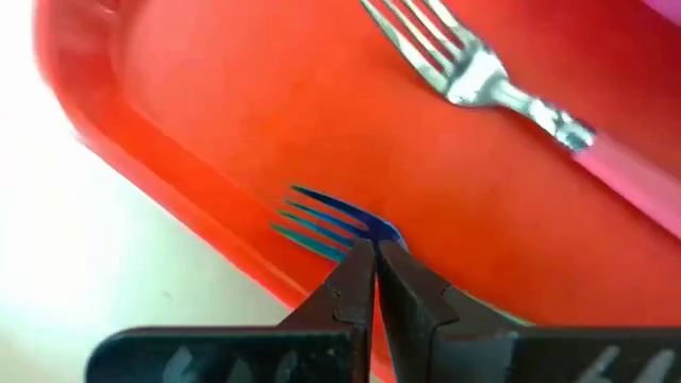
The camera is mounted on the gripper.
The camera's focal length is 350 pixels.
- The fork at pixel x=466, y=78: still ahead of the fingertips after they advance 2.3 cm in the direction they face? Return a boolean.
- true
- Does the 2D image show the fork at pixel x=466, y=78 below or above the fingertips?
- above
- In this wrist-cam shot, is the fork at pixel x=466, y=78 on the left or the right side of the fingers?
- right
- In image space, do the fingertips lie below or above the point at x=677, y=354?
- above
